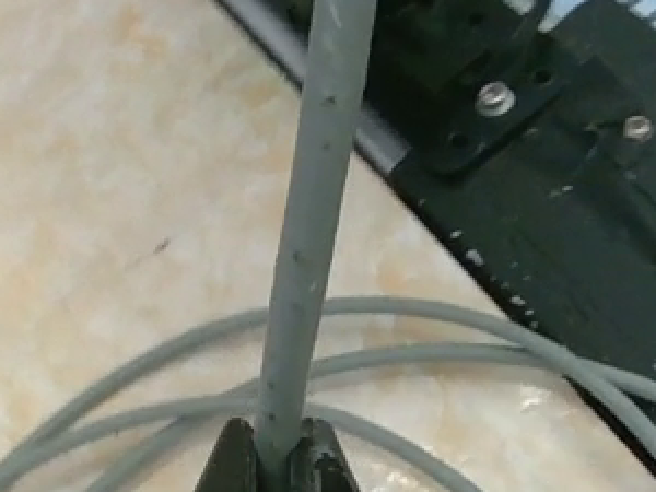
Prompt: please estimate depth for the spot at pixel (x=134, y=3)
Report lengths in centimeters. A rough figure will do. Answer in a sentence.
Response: From where the picture was taken, the spot at pixel (x=134, y=3) is about 46cm away.

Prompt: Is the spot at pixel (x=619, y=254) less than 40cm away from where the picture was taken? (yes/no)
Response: Yes.

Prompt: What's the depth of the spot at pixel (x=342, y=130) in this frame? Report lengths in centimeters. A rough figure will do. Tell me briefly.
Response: The spot at pixel (x=342, y=130) is at a depth of 10cm.

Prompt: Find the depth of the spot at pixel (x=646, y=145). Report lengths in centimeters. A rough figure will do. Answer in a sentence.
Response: The spot at pixel (x=646, y=145) lies at roughly 35cm from the camera.

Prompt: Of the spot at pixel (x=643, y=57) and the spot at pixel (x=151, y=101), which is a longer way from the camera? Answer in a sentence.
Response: Of the spot at pixel (x=643, y=57) and the spot at pixel (x=151, y=101), the one farther from the camera is the spot at pixel (x=151, y=101).

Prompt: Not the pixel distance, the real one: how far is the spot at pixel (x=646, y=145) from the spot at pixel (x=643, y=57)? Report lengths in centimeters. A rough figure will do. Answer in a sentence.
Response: The 3D distance between the spot at pixel (x=646, y=145) and the spot at pixel (x=643, y=57) comes to 4cm.

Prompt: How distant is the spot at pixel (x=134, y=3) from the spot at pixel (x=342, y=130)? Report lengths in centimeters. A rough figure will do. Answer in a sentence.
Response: Measured in 3D, the distance from the spot at pixel (x=342, y=130) to the spot at pixel (x=134, y=3) is 38cm.

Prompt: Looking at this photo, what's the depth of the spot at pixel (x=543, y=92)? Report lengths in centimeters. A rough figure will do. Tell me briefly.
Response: The spot at pixel (x=543, y=92) sits 37cm from the camera.

